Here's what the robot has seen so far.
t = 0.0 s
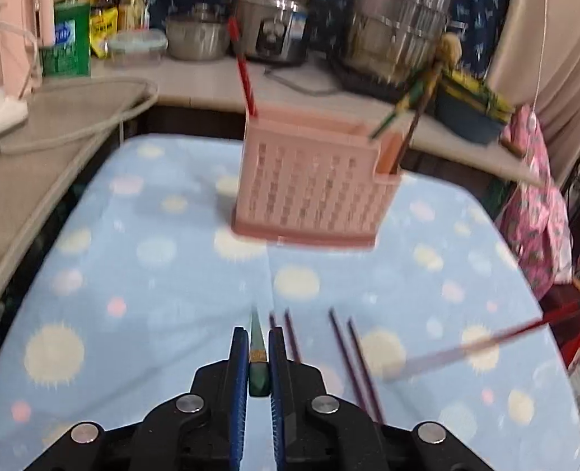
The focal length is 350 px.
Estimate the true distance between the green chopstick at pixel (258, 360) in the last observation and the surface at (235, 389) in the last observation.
2.7 cm
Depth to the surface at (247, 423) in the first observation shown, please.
24.8 cm
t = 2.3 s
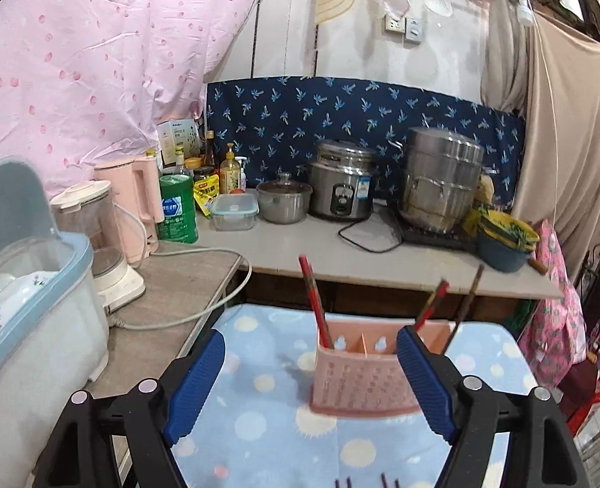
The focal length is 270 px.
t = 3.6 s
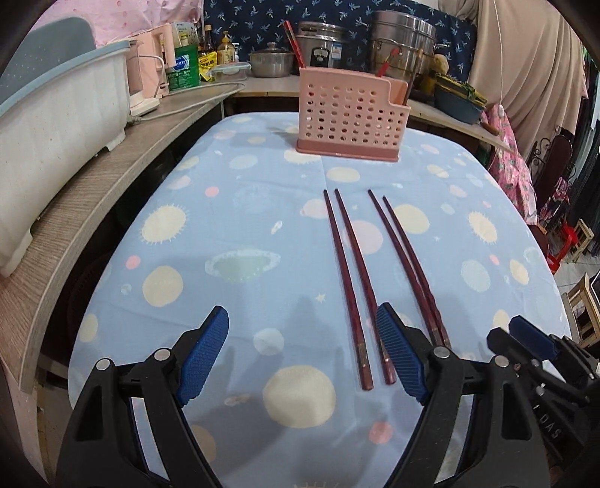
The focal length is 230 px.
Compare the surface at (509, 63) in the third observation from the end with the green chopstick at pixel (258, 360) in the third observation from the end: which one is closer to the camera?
the green chopstick at pixel (258, 360) in the third observation from the end
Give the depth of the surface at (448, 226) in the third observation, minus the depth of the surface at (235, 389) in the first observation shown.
18.2 cm
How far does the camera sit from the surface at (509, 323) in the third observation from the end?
39.2 cm
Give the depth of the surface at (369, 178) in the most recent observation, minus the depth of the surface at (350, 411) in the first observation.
25.0 cm
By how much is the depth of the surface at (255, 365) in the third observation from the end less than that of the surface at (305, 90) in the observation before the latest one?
85.2 cm
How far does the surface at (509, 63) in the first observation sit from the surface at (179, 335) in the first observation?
133.8 cm
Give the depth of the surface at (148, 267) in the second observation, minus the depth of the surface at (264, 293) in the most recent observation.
35.0 cm
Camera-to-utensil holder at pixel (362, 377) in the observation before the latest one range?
29.6 cm
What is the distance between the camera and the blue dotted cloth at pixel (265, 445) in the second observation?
29.0 cm
